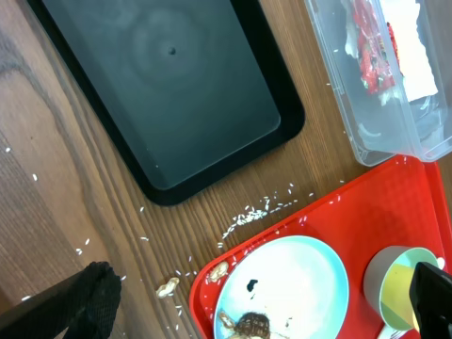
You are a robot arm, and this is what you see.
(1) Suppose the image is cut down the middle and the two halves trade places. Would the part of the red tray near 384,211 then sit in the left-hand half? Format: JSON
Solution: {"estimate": "yes"}
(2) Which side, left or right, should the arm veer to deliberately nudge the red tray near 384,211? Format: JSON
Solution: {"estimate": "right"}
